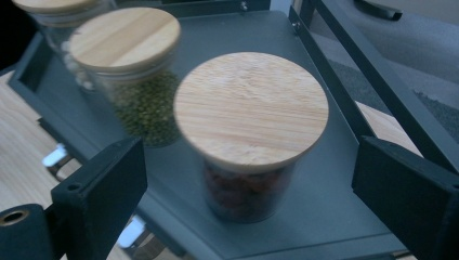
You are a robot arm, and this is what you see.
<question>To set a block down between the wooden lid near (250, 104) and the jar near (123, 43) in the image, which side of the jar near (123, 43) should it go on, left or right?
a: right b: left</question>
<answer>a: right</answer>
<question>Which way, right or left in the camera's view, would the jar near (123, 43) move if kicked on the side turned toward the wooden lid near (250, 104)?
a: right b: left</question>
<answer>b: left</answer>
